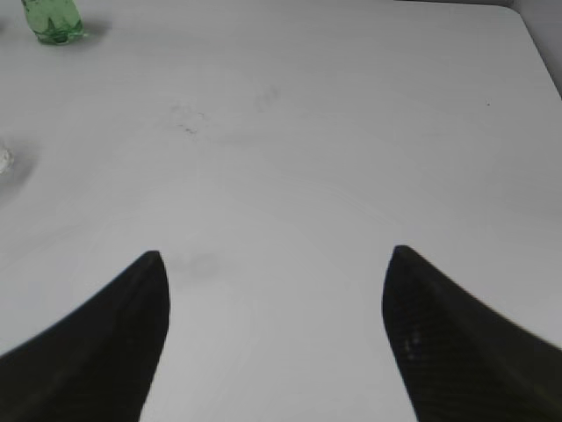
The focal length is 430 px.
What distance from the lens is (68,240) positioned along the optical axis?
0.375m

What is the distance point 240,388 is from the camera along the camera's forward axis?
0.995 ft

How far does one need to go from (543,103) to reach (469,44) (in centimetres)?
12.3

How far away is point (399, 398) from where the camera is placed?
0.299m

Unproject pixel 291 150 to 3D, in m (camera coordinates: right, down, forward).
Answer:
(0.009, -0.045, 0.438)

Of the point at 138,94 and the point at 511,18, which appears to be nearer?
the point at 138,94

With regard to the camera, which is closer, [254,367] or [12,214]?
[254,367]

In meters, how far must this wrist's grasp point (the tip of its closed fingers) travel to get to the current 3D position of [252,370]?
0.215

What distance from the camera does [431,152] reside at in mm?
435

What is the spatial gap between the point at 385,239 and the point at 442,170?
4.02 inches

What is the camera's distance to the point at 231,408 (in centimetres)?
29.5

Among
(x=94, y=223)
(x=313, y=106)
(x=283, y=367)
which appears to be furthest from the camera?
(x=313, y=106)

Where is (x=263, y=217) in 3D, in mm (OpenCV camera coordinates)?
(-17, 20, 389)

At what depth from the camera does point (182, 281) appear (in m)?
0.351

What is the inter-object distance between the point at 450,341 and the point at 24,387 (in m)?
0.074

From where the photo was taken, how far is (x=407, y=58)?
0.528 m

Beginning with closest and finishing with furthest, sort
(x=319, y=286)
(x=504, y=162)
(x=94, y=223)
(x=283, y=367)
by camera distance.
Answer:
(x=283, y=367) < (x=319, y=286) < (x=94, y=223) < (x=504, y=162)

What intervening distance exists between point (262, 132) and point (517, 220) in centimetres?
25.5

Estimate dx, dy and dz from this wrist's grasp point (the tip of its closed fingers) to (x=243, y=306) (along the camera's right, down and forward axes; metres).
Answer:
(-0.030, 0.062, 0.217)

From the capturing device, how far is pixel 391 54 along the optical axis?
0.533 metres

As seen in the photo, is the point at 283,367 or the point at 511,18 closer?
the point at 283,367

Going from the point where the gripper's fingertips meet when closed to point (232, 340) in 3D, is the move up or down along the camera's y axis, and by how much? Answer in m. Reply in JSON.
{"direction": "down", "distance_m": 0.083}

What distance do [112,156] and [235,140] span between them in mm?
123

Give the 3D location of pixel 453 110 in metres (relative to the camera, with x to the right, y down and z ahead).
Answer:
(0.186, -0.092, 0.472)

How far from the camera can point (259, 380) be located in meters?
0.306

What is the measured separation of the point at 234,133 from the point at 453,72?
271 millimetres

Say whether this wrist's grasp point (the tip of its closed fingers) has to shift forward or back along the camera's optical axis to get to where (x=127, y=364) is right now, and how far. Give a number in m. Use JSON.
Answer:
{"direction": "back", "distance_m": 0.031}
